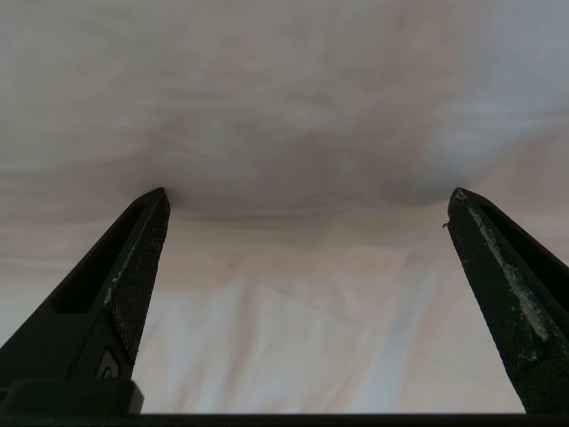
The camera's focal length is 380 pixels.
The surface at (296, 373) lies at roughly 8.6 inches from the camera.
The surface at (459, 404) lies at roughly 9.0 inches from the camera.
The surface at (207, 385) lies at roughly 8.3 inches from the camera.
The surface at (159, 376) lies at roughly 8.2 inches from the camera.
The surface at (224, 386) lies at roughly 8.4 inches from the camera.
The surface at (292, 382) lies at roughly 8.5 inches from the camera.
